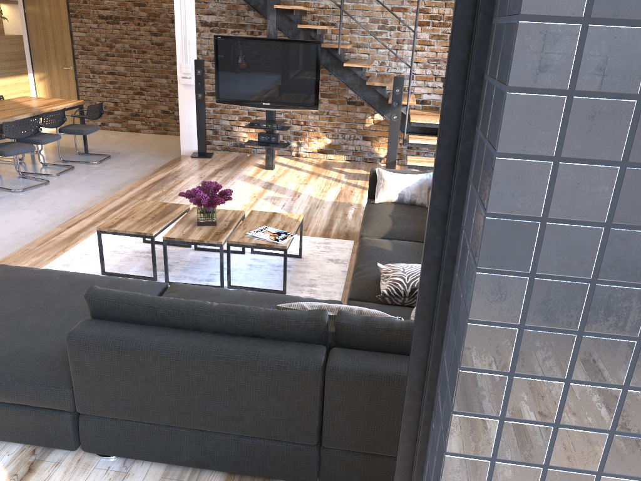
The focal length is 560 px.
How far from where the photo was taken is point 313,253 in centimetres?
439

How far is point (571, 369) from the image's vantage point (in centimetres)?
50

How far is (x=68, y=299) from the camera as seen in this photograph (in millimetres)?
2730

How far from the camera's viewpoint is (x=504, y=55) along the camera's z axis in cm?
44

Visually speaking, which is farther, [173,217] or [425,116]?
[425,116]

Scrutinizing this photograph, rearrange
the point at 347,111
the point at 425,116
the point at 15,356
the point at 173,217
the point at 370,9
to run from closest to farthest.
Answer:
the point at 15,356
the point at 173,217
the point at 370,9
the point at 425,116
the point at 347,111

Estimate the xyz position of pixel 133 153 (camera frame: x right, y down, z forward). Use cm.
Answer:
(-274, -139, 810)

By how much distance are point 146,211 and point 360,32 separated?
3.24 meters

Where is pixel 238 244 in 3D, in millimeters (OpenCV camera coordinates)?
(-535, -29, 3608)

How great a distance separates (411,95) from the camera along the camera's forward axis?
6809 millimetres

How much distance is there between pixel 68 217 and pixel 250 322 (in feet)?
13.5

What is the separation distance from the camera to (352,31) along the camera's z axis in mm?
5933

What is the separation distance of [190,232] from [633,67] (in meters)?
3.49

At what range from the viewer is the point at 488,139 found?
1.58ft

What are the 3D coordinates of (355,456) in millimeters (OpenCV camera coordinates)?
(132, 772, 2068)

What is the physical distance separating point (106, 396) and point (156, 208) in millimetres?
2211

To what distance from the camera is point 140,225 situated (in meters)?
3.79

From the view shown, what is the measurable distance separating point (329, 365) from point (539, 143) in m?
1.61

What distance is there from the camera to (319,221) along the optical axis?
16.8 feet

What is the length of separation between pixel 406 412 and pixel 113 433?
1792 millimetres

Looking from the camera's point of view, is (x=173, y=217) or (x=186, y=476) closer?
(x=186, y=476)

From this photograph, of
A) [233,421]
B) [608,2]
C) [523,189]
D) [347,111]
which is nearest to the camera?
[608,2]

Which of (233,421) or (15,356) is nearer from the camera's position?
(233,421)
